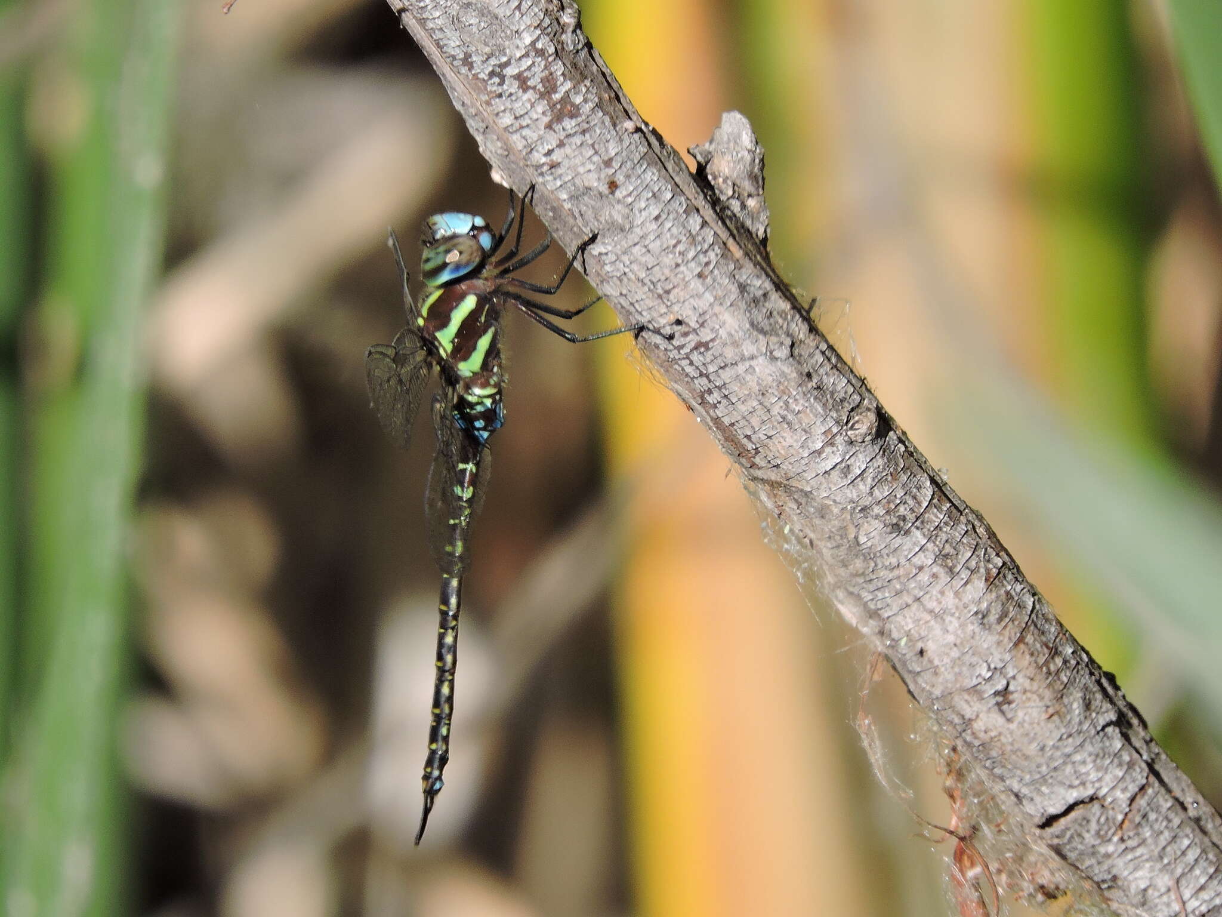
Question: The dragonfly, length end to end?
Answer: Around 0.067 metres

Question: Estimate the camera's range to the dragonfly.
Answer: Around 0.132 metres

